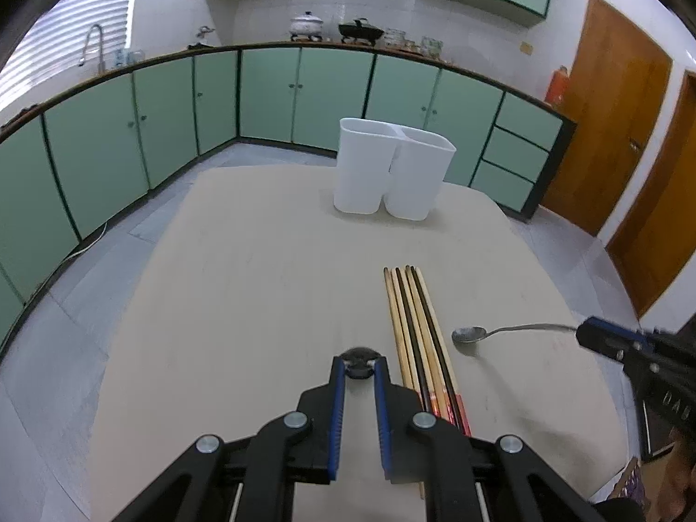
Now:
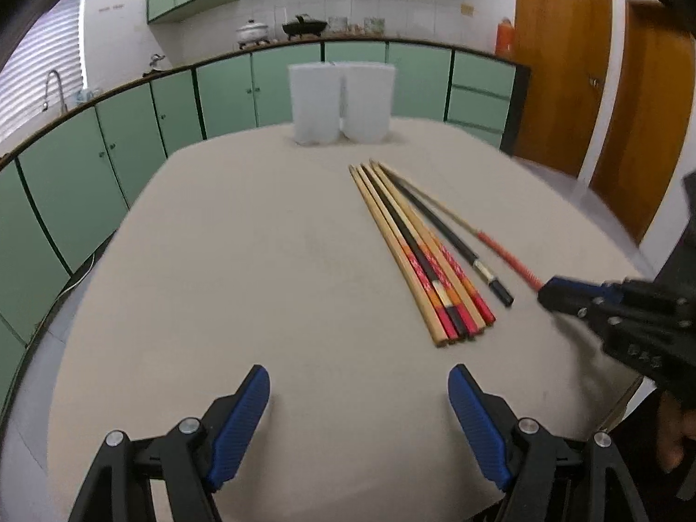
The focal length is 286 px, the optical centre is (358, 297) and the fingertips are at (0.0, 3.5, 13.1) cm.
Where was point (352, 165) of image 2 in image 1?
[387, 268]
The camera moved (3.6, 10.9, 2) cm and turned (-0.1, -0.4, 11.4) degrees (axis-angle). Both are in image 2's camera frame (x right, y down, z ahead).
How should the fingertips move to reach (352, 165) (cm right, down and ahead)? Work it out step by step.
Same point in image 1: (387, 268)
Lens distortion: too large to triangulate
Depth ≈ 30.9 cm
Right of the camera ≈ -0.8 cm
Down from the camera ≈ -15.5 cm
Offset = (right, down, depth) - fingertips = (-0.8, -15.5, 30.9) - (0.0, 3.5, 13.1) = (-0.8, -19.0, 17.8) cm
Between the fingers? no
